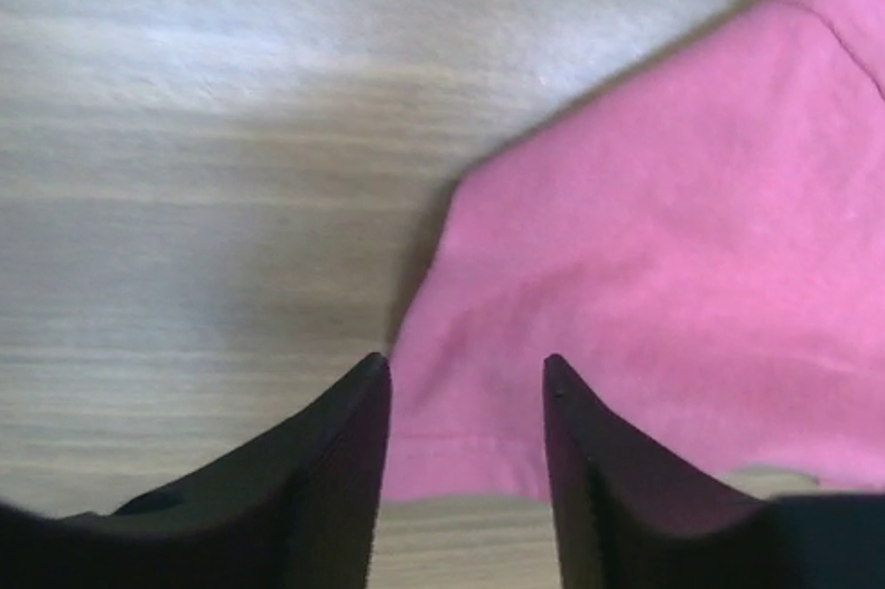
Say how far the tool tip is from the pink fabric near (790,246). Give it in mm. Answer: 126 millimeters.
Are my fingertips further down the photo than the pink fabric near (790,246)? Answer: Yes.
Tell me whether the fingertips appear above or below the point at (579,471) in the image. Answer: Above.
